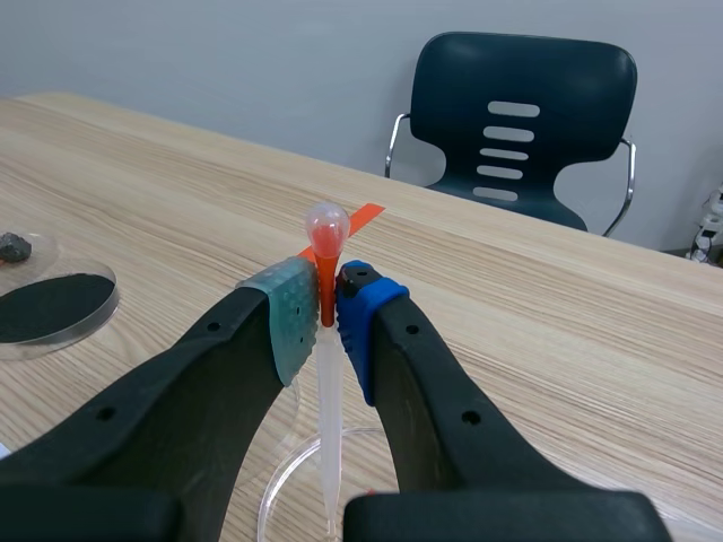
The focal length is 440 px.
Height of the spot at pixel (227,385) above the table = 0.136 meters.
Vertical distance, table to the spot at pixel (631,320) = 0.000 meters.
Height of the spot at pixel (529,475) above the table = 0.151 meters.
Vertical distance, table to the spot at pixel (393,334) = 0.143 meters.
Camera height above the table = 0.203 meters.
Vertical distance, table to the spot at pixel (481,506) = 0.160 meters.
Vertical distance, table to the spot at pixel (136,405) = 0.149 meters.
